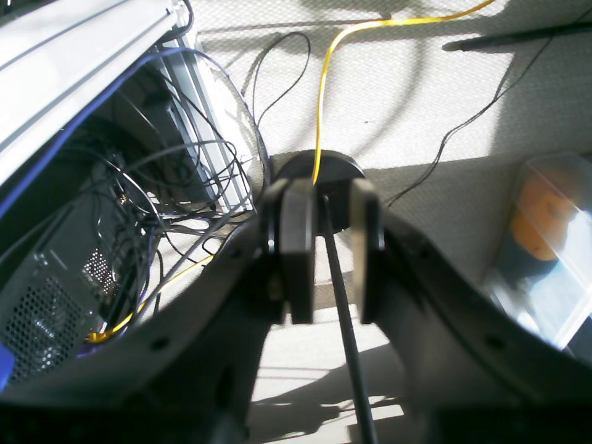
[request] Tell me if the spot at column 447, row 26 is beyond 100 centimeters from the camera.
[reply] No.
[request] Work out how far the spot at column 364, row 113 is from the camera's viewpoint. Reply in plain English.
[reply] In this image, the depth of the spot at column 364, row 113 is roughly 66.9 centimeters.
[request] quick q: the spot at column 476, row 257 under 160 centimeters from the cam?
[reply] Yes.
